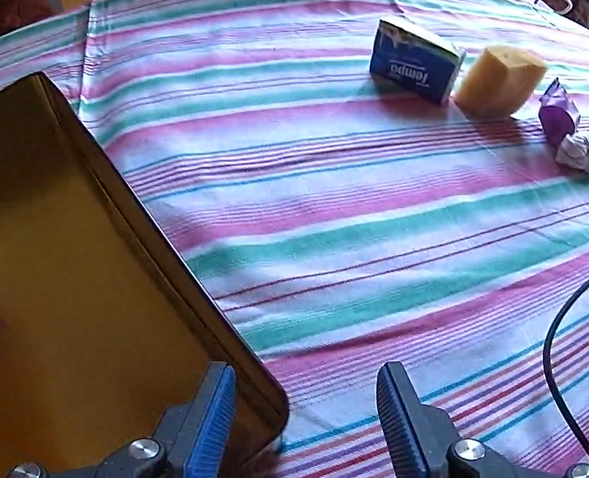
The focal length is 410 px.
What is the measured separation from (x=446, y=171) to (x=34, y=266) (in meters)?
0.271

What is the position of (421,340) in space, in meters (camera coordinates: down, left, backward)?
(0.050, -0.063, -0.188)

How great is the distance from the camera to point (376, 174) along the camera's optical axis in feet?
0.843

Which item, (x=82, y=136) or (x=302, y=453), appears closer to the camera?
(x=302, y=453)

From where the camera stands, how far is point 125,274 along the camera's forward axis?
19.8 centimetres

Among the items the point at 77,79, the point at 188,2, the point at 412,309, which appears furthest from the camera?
the point at 188,2

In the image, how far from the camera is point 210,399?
0.306ft

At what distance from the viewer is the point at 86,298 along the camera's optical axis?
0.623 ft

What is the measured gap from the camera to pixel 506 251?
0.748 ft

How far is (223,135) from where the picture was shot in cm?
26.5

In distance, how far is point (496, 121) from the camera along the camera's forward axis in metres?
0.316

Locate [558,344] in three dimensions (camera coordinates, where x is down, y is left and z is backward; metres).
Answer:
(0.059, -0.151, -0.191)

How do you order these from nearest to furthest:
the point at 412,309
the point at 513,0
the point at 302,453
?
the point at 302,453
the point at 412,309
the point at 513,0

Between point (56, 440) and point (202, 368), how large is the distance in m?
0.082

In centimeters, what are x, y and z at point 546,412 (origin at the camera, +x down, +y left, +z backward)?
(8.9, -13.1, -16.6)

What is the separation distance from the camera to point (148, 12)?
0.368 metres

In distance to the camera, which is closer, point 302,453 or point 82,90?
point 302,453

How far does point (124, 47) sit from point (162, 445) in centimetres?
37.3

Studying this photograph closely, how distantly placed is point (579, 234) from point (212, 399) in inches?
10.94

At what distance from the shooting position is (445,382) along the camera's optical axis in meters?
0.176

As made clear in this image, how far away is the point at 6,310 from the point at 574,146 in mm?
419

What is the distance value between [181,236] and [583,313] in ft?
0.806

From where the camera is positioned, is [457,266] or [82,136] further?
[457,266]
